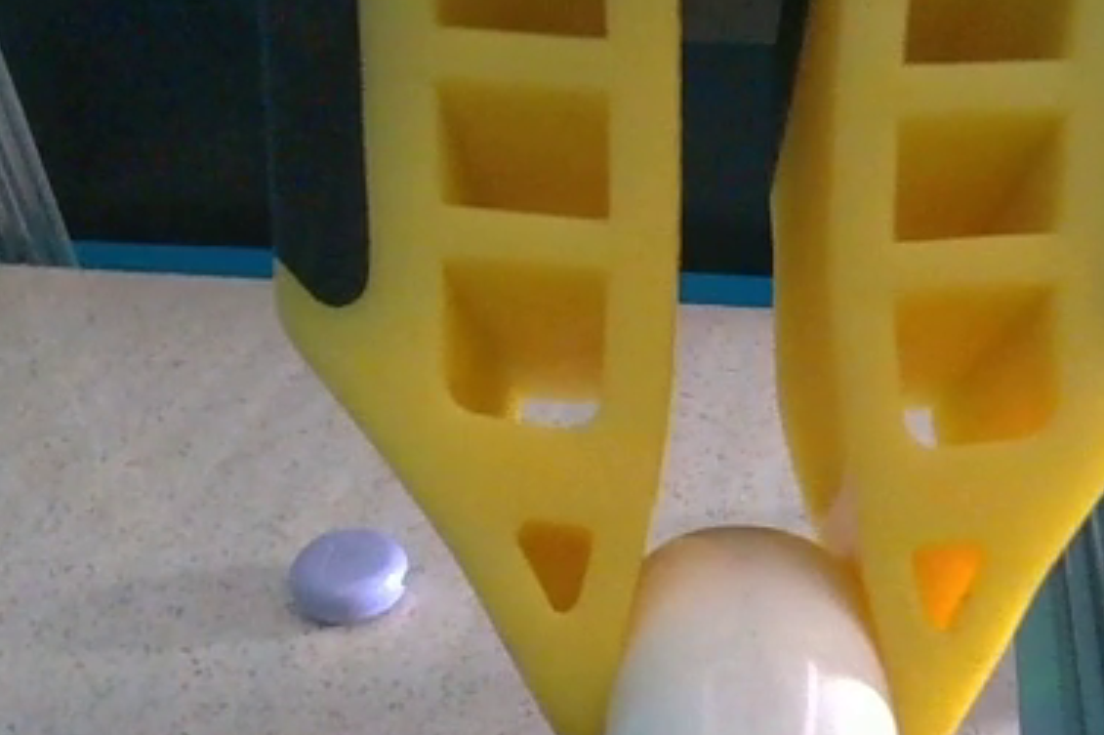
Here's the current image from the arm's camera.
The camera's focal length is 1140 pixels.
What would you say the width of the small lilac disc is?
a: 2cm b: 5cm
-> b
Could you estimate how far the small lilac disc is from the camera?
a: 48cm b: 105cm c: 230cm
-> a
